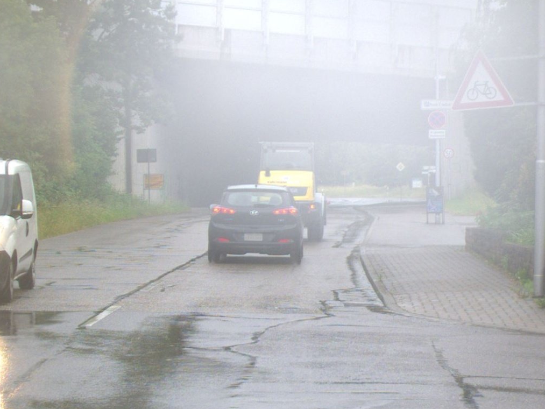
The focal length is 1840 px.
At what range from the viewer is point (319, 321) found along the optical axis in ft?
65.0

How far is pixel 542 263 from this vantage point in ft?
81.8

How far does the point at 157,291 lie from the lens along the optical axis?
79.3ft

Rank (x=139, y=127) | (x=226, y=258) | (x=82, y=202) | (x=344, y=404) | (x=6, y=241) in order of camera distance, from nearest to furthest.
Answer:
(x=344, y=404), (x=6, y=241), (x=226, y=258), (x=82, y=202), (x=139, y=127)

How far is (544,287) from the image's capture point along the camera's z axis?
23.2 metres

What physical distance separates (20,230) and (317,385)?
9.30 m

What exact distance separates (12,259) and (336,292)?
5.39 m

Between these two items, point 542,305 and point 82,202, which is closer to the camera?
point 542,305

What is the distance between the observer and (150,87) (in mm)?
77773

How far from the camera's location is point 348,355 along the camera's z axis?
15897 millimetres

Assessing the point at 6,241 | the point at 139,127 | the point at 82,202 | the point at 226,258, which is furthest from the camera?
the point at 139,127

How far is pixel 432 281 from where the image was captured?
1028 inches

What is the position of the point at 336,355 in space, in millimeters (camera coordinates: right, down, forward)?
(547, 1285, 15787)

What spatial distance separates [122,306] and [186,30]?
189 feet

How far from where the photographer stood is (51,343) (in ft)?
54.4

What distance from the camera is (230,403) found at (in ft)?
40.4

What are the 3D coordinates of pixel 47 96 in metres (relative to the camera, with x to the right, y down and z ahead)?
(-6.67, -3.19, 54.57)

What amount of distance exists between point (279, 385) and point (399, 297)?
10.1 meters

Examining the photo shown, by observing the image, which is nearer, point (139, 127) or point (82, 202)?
point (82, 202)

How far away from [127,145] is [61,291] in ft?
163

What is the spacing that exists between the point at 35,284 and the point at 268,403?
1288cm

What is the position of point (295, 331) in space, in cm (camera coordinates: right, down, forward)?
(23, 123, 1797)
